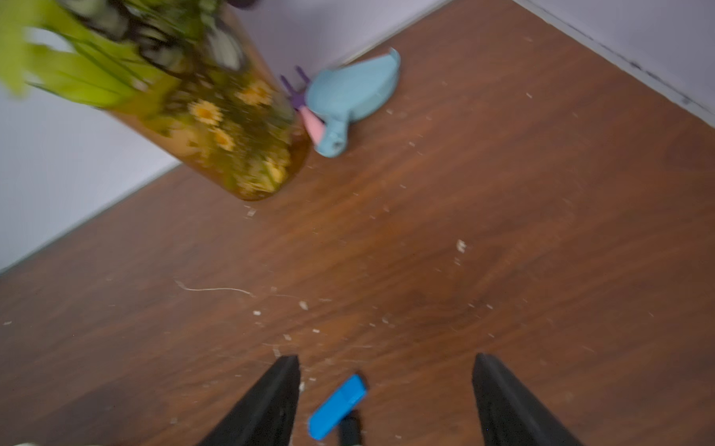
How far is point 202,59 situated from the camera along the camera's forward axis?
25.8 cm

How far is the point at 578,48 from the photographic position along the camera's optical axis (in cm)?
30.4

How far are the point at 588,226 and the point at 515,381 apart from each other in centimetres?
21.0

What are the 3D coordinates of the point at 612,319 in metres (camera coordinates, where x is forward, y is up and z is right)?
(0.184, -0.066, 0.186)

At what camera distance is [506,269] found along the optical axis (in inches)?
8.96

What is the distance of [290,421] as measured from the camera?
90 mm

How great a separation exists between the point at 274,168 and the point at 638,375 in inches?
15.44

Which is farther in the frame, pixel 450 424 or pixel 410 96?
pixel 410 96

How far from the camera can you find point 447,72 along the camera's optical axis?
37.1 cm

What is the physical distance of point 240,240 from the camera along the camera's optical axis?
0.376m

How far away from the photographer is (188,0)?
23.4 cm

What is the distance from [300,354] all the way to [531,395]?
23.5 cm

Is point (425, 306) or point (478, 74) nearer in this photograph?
point (425, 306)

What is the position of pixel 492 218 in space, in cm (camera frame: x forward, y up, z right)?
(25.2, 0.4, 13.2)

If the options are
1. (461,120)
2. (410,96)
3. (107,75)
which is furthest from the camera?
(410,96)

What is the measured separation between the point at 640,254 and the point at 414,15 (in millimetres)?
453

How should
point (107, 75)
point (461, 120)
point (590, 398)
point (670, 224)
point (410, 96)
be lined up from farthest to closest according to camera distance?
point (410, 96) → point (461, 120) → point (107, 75) → point (670, 224) → point (590, 398)

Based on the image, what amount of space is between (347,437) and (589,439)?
0.169 metres

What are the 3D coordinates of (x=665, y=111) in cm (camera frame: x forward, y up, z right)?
(23.3, 9.8, 28.9)

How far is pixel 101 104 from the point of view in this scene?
24.5 centimetres

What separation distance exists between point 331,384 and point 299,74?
45.7cm

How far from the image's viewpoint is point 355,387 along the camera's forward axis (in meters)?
0.232

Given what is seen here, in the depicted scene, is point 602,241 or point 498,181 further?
point 498,181
